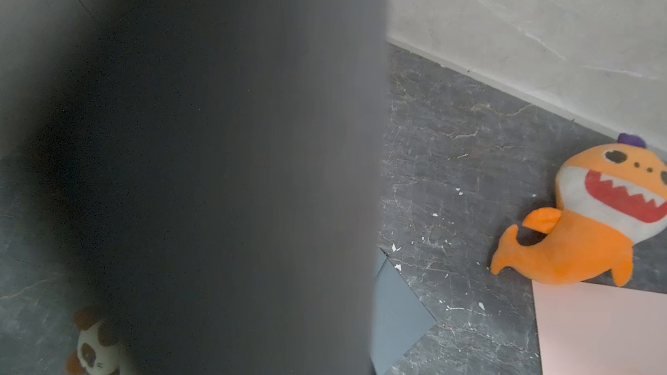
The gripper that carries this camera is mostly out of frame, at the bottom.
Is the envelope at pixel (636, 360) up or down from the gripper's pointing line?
down
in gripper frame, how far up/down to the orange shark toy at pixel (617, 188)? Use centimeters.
3.9 cm down
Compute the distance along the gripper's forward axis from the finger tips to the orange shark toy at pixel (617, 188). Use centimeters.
23.1 cm
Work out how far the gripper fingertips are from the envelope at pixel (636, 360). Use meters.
0.416 m
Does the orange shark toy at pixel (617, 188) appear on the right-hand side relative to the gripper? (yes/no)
yes
